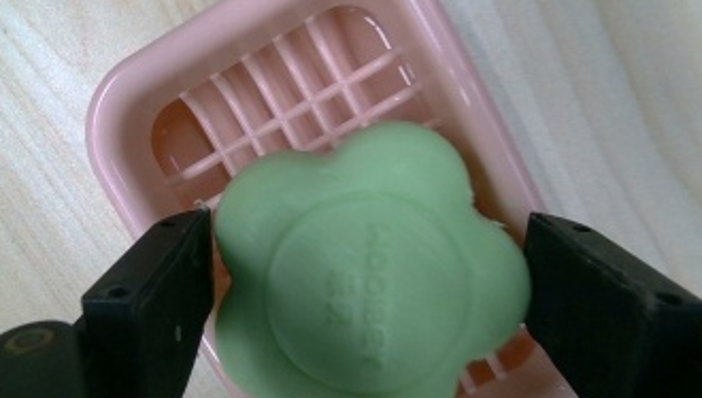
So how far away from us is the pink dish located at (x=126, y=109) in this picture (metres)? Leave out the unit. 0.100
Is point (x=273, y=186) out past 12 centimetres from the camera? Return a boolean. False
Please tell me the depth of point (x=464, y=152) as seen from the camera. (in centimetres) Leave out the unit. 10.7
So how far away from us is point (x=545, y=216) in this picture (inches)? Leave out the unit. 3.9
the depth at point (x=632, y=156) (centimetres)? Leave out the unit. 13.6
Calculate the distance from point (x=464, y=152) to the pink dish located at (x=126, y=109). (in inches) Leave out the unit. 3.0
